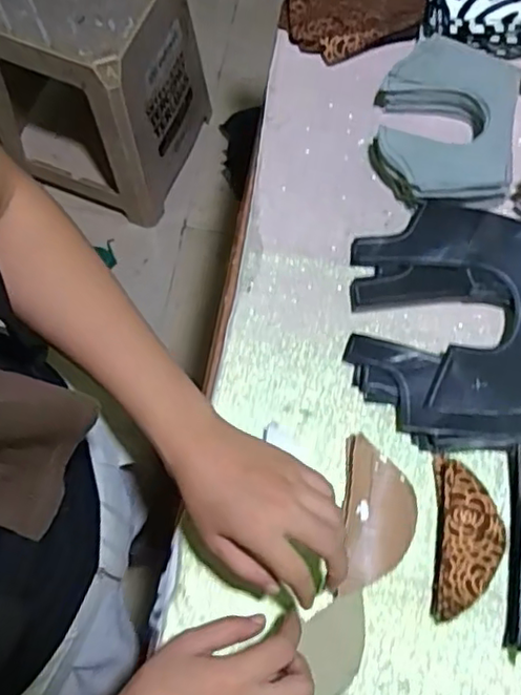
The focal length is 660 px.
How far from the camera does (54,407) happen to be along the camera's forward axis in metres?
0.340

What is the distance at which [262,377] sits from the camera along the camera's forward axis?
54.9 centimetres

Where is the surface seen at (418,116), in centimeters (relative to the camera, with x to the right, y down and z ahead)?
(15.1, -22.0, 63.9)

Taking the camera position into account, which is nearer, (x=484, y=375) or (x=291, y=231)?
(x=484, y=375)

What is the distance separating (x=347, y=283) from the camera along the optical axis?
0.572 m

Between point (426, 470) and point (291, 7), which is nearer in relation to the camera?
point (426, 470)

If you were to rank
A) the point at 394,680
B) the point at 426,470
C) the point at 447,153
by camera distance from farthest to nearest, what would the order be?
1. the point at 447,153
2. the point at 426,470
3. the point at 394,680

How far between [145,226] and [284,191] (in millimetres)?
811

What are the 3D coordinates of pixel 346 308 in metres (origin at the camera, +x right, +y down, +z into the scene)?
(0.073, -0.033, 0.566)

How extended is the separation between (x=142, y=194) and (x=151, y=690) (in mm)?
1061

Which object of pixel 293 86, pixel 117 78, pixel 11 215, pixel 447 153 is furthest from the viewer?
pixel 117 78

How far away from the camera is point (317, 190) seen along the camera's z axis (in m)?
0.606

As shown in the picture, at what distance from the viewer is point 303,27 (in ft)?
2.133

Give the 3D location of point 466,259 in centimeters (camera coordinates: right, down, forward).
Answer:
(17.4, -7.4, 56.0)

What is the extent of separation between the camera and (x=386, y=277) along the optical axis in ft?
1.861

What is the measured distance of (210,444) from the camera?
1.386ft

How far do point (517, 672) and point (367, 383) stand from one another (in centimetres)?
23.9

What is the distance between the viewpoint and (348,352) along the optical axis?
1.805 ft

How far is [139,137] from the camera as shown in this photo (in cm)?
119.4

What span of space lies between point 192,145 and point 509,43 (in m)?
0.905

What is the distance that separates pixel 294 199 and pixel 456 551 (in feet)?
1.077

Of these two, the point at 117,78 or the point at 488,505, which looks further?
the point at 117,78

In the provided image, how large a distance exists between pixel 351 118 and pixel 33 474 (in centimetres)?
45.5
